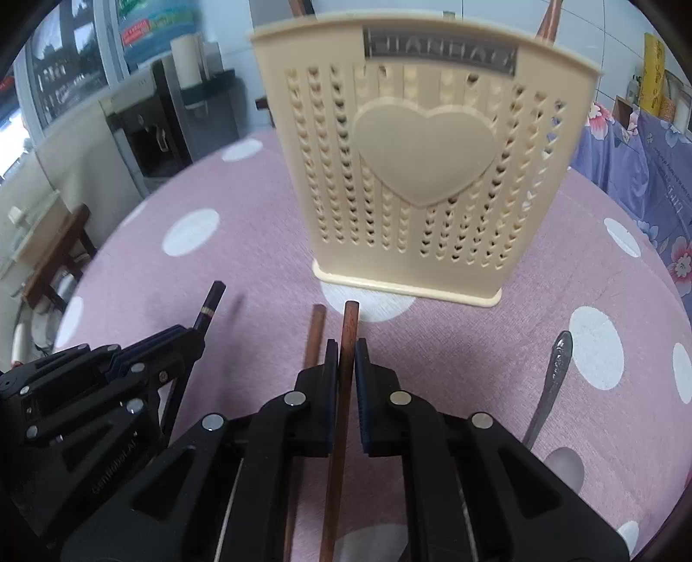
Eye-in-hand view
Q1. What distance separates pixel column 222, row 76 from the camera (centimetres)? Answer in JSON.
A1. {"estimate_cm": 54.8}

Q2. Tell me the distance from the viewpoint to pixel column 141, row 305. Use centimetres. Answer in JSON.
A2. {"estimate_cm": 18.2}

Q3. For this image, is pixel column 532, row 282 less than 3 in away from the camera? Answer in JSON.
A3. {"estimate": false}

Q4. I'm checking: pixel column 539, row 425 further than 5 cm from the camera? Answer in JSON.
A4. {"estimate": true}

